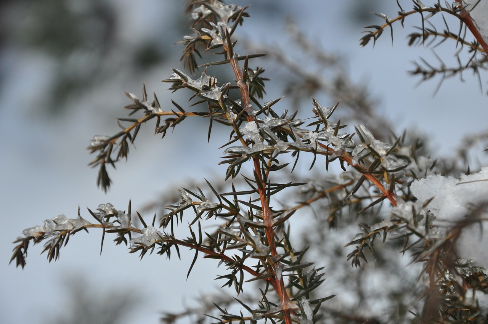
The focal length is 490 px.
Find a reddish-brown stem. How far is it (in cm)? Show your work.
Pixel: (366, 175)
Opposite edges: (318, 143), (397, 202)
Size in the image = sqrt((397 - 318)^2 + (202 - 143)^2) = 99 px
Physical size ≈ 3.4 cm
Distance = focal length * physical size / size in the image = 490 * 3.4 / 99 = 16.8 cm
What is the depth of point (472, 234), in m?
0.160
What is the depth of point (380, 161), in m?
0.168
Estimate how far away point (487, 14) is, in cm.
19.6
